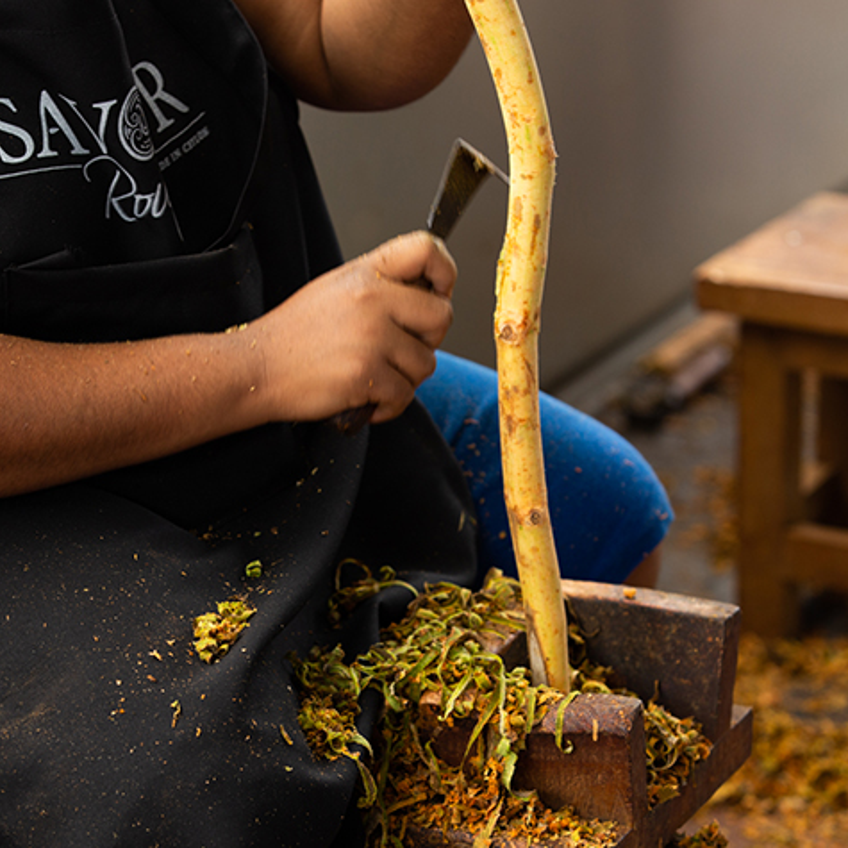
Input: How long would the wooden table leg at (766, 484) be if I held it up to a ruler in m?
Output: 0.289
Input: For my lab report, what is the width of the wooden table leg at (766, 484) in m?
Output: 0.057
